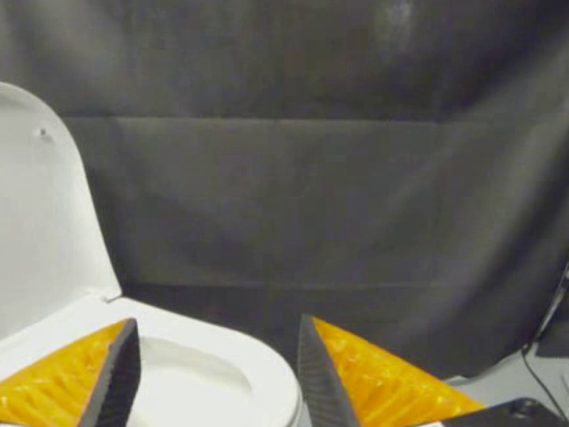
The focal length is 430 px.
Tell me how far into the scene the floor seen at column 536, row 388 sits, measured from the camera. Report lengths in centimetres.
79.2 centimetres
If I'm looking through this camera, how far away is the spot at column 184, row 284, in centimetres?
89.4 centimetres
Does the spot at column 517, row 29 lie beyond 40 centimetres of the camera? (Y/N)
Y
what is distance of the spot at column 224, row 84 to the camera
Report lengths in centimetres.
74.2 centimetres
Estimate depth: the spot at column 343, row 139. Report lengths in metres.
0.781 metres
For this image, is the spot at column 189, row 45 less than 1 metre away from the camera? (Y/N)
Y
